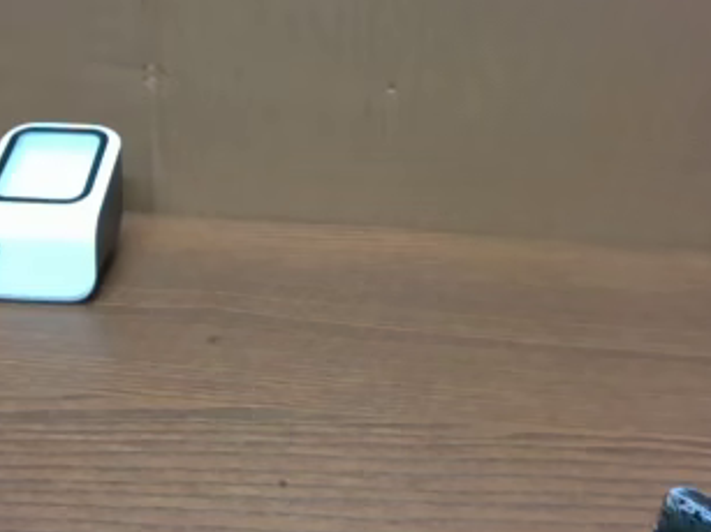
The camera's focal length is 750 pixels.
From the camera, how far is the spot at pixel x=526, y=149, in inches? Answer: Approximately 24.0 inches
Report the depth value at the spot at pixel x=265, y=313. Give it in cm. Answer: Approximately 49.9 centimetres
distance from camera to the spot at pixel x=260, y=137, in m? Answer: Approximately 0.608 metres
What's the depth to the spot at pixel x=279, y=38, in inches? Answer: Approximately 22.6 inches
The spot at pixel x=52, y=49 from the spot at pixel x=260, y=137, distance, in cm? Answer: Approximately 18.2 centimetres
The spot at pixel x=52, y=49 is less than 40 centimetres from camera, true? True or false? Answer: False
